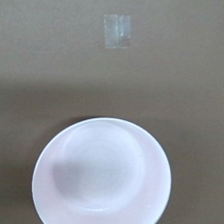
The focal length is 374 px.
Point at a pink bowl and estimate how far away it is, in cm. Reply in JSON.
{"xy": [102, 185], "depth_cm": 36.6}
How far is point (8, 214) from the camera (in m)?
0.361
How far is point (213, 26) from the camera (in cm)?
35.3
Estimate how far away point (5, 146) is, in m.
0.350
